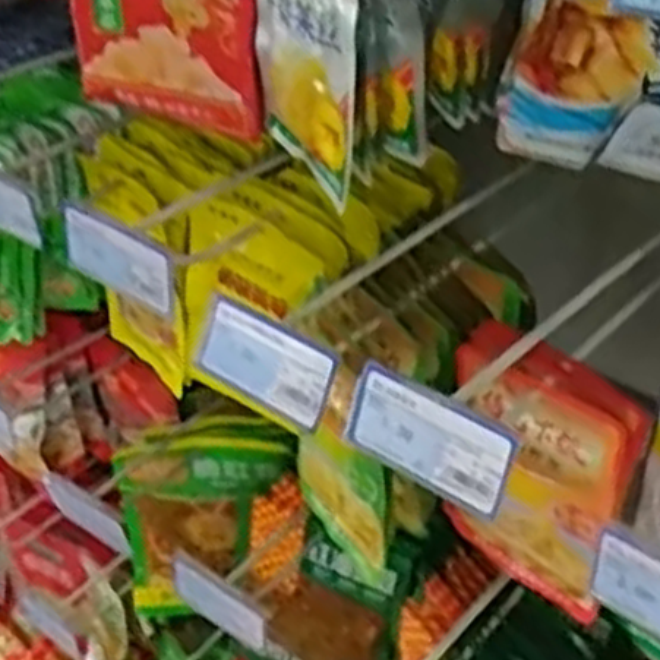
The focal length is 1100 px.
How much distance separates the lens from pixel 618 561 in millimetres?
456

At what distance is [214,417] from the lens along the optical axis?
92.1cm

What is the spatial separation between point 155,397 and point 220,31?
52.6cm

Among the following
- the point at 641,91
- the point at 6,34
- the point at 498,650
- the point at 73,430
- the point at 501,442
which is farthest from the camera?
the point at 73,430

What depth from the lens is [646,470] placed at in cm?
57.2

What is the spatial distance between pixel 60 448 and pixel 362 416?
2.191 feet

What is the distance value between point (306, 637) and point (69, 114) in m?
0.470

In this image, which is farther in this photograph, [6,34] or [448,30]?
[6,34]

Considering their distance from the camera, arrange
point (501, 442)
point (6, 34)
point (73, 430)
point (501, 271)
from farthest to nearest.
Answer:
point (73, 430), point (6, 34), point (501, 271), point (501, 442)

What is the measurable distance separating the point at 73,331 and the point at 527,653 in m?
0.491

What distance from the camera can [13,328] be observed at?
84.8cm

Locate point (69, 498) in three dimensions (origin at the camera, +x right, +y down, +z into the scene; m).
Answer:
(-0.209, 0.135, 0.883)

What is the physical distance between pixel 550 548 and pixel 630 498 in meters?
0.059

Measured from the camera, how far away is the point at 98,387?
1065 millimetres

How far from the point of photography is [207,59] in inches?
22.65

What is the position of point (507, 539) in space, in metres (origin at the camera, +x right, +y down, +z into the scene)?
(0.104, 0.123, 0.653)

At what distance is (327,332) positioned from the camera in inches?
26.40

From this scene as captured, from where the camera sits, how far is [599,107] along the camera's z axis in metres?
0.536

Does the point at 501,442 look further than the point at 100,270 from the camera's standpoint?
No

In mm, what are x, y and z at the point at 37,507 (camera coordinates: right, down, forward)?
(-315, 190, 1182)

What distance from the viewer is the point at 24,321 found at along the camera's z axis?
2.781 feet

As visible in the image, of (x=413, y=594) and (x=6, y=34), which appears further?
(x=6, y=34)

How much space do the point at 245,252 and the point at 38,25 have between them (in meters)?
0.447
